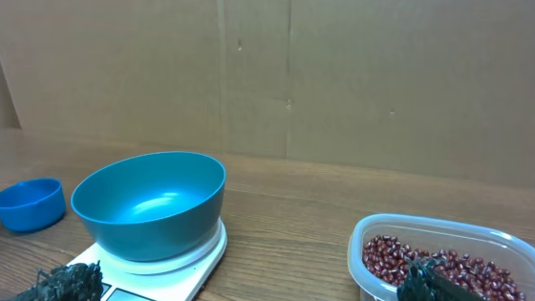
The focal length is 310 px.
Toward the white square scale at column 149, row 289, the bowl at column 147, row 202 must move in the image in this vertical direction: down.
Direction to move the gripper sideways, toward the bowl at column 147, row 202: left.
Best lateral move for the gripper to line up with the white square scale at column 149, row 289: left.
